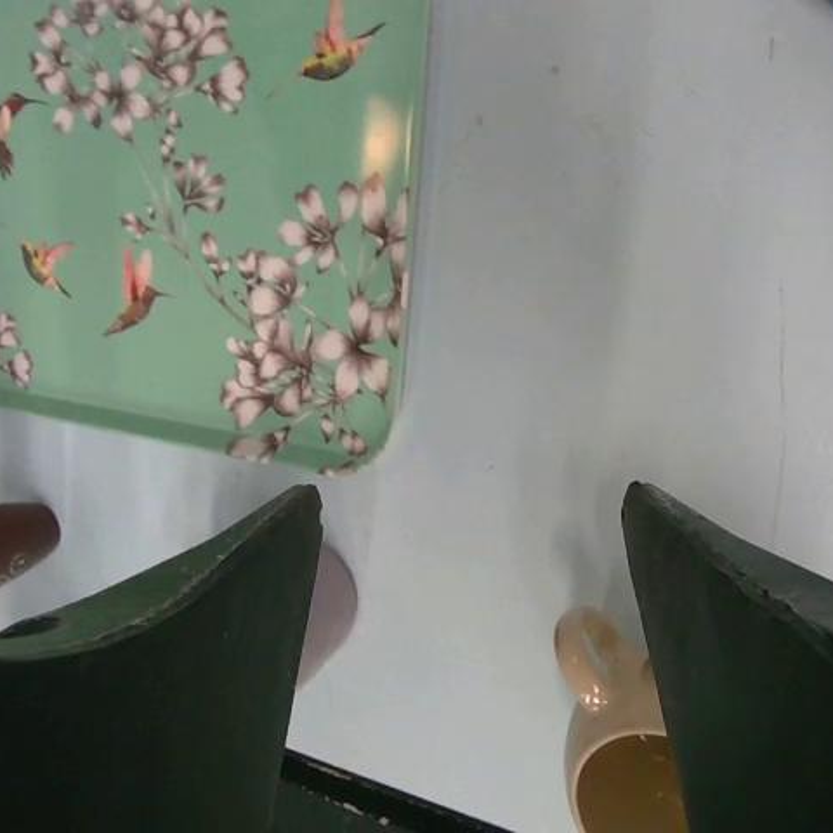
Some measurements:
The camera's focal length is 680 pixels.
**How much reach is still needed along the approach axis to get level with the flowered tray located at x=162, y=186? Report lengths in centimetres. Just the number.**
31.4

**Depth reading at the tan mug located at x=620, y=773? Report lengths in centimetres. Just the number.**
34.7

**how much left or right till im lined up with the tan mug located at x=620, y=773
Report lengths in centimetres. Just the number. Count right as positive.**
+7.6

